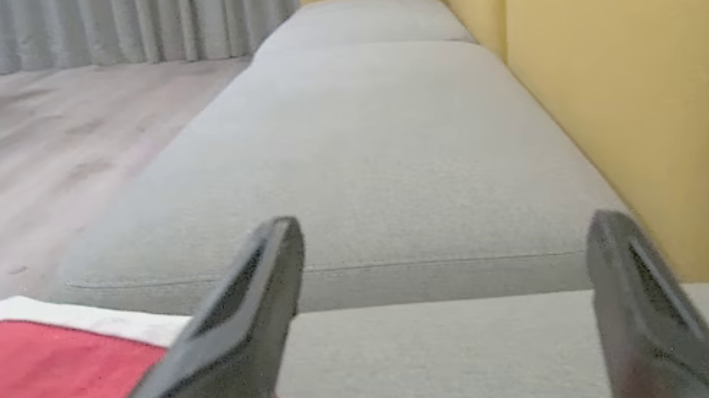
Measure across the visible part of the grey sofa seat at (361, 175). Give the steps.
Real span ≈ 50.6 cm
Edges: (118, 194), (583, 158)
Apparent span = sqrt((583 - 118)^2 + (194 - 158)^2) = 466 px
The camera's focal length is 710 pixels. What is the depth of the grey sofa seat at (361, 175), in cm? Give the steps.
Distance from the camera = focal length * real span / apparent span = 710 * 50.6 / 466 = 77.1 cm
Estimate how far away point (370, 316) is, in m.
0.462
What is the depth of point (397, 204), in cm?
67.2
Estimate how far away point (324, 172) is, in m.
0.736
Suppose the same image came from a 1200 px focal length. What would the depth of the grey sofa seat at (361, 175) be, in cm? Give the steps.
Distance from the camera = focal length * real span / apparent span = 1200 * 50.6 / 466 = 130.3 cm
